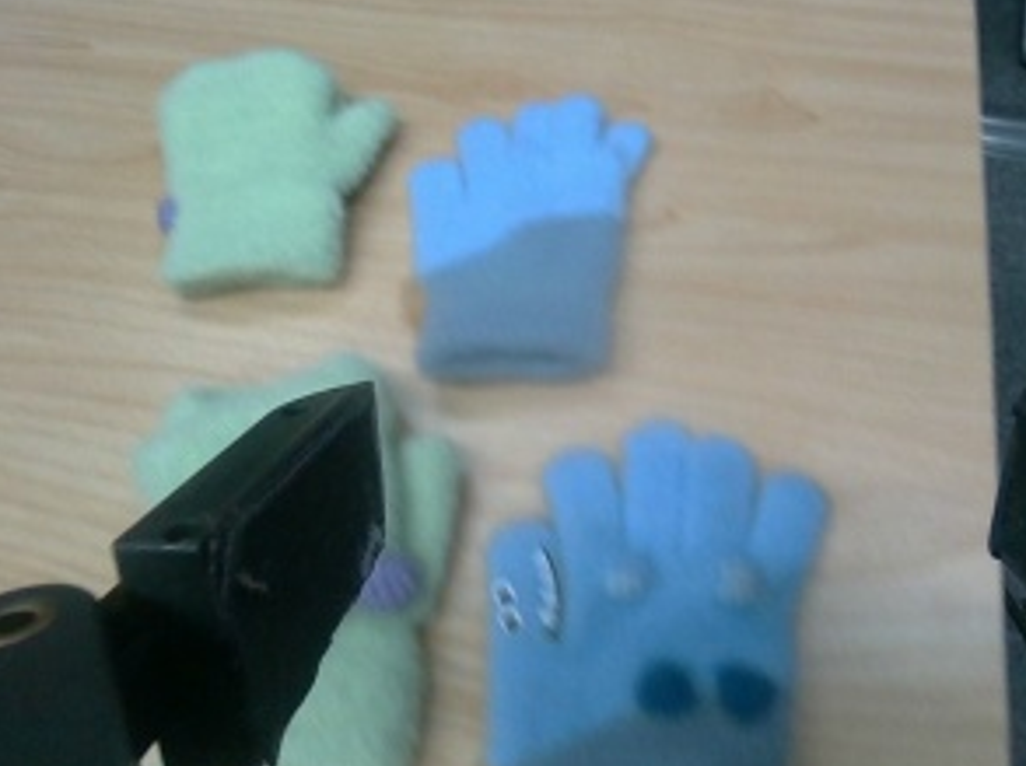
Would a 10 cm slot accommodate the pale green mitten at pixel x=274, y=141 widthwise? Write 1 for yes and 0 for no.
1
Checking: how far is the pale green mitten at pixel x=274, y=141 from my camera right now?
26.9 cm
